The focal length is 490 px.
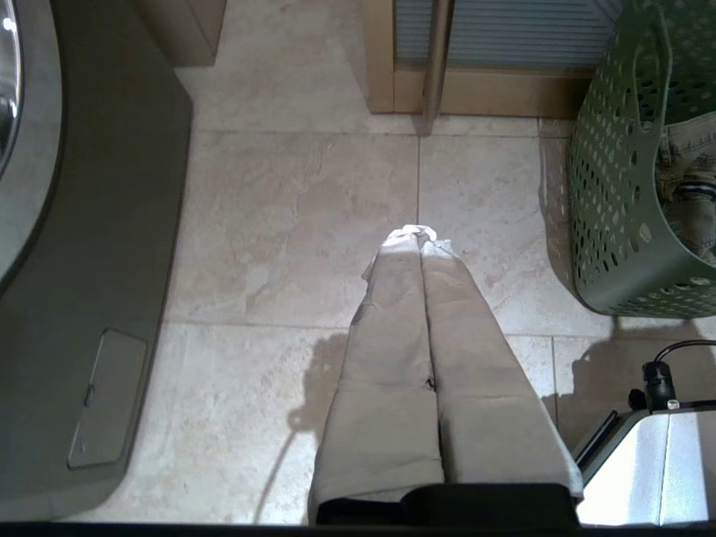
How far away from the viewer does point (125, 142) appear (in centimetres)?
60.4

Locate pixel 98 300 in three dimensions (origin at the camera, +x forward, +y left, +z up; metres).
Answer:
(0.556, 0.295, -0.037)

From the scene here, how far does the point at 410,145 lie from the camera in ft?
2.584

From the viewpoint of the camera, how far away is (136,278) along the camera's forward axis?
633 mm

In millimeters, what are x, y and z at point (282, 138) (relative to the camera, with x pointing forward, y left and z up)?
(780, 121, 209)

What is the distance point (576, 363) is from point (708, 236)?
0.263 metres

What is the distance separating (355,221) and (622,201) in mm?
369

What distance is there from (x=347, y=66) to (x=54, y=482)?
28.08 inches

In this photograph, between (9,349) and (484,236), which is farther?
(484,236)

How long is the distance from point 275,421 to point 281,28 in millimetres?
650

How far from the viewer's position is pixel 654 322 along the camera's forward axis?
2.314 feet

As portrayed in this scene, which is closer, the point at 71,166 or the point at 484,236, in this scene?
the point at 71,166

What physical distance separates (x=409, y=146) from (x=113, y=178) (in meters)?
0.436

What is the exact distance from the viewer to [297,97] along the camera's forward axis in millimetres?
802

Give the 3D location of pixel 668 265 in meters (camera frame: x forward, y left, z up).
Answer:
(0.470, -0.311, 0.003)

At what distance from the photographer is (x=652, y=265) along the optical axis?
49.0 cm

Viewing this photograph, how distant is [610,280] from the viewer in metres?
0.579

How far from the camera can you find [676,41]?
0.619 metres

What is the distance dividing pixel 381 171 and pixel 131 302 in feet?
1.341

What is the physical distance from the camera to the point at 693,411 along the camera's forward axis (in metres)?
0.434
